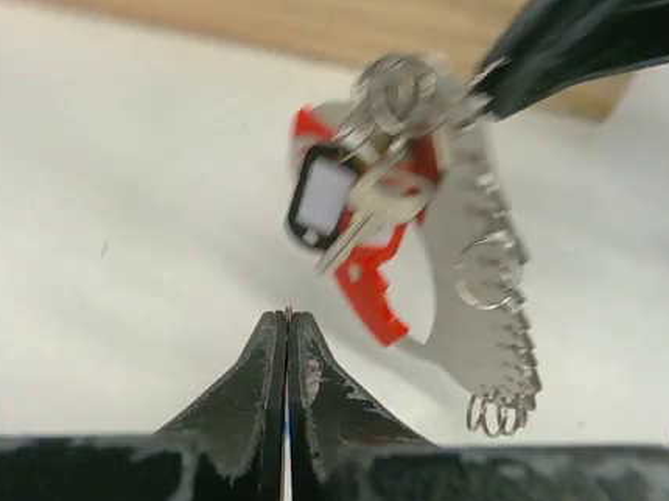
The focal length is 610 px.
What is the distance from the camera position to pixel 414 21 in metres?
0.439

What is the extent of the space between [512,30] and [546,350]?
21.8 centimetres

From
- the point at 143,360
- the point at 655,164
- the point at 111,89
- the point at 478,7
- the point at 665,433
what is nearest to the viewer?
the point at 143,360

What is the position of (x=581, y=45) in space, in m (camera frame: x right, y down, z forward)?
(0.066, -0.055, 0.166)

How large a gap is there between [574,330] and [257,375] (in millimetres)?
288

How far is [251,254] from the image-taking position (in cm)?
34.4

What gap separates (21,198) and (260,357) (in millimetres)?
293

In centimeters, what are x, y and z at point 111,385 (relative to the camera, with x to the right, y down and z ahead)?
(-10.6, 6.4, 28.1)

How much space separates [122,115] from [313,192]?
0.255 metres

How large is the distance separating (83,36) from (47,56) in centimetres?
3.6

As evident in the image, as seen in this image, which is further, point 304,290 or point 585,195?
point 585,195

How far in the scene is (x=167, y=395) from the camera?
28.2 centimetres

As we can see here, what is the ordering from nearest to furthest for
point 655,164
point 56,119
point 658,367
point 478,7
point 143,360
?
point 143,360
point 658,367
point 56,119
point 655,164
point 478,7

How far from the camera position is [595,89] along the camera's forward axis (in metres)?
0.462

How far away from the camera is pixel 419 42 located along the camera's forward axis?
17.74 inches

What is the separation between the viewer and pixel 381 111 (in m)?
0.180

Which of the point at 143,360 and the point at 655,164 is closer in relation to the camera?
the point at 143,360

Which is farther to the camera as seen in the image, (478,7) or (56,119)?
(478,7)

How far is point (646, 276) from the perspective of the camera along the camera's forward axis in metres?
0.384

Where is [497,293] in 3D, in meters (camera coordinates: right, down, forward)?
(0.053, 0.014, 0.203)

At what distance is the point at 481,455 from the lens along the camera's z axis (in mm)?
34

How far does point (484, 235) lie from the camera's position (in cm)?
19.3

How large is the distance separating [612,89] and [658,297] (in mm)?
172
